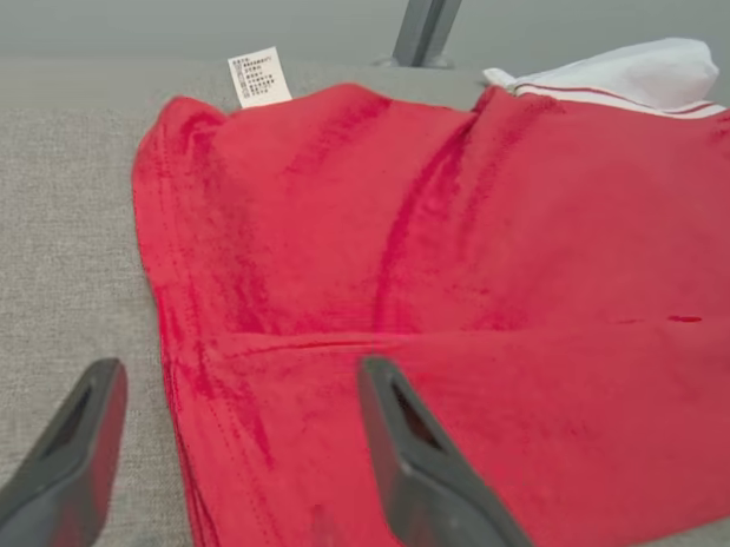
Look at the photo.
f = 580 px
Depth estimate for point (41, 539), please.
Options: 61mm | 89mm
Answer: 61mm
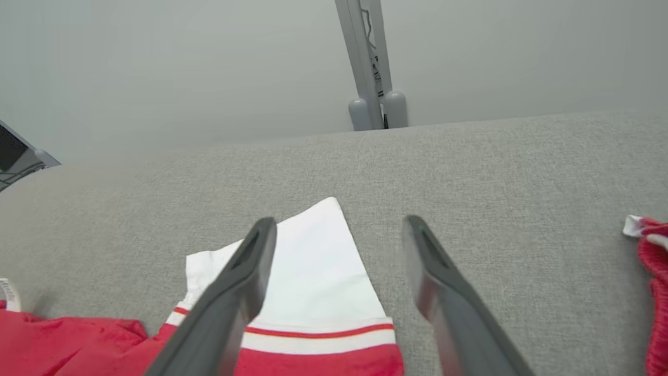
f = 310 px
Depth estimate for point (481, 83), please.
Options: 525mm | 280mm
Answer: 525mm
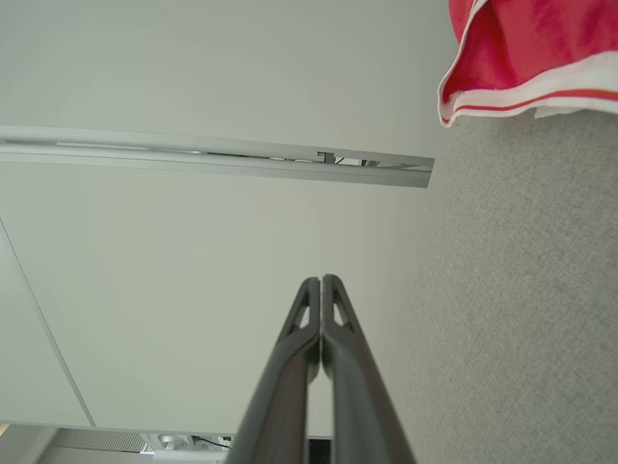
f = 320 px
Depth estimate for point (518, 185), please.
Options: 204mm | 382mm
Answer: 204mm
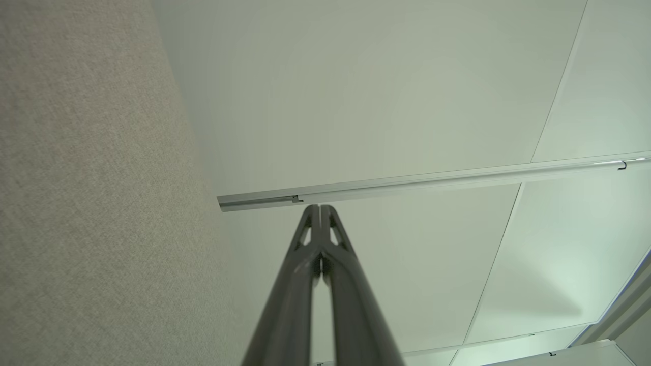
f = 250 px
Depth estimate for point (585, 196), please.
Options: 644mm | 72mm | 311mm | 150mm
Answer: 644mm
